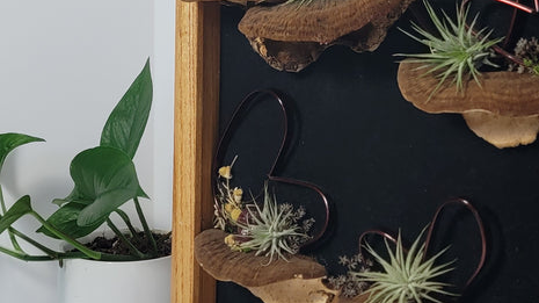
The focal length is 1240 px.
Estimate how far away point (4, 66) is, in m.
1.152
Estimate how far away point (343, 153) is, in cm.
89.1
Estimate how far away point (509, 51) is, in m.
0.806
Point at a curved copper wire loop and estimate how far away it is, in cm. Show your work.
Pixel: (277, 156)
Edge pixels: (239, 103), (322, 235)
Apparent span = sqrt((322 - 239)^2 + (235 - 103)^2) = 156 px
Actual span: about 11.9 cm
Depth = focal length * actual span / apparent span = 1240 * 11.9 / 156 = 94.6 cm
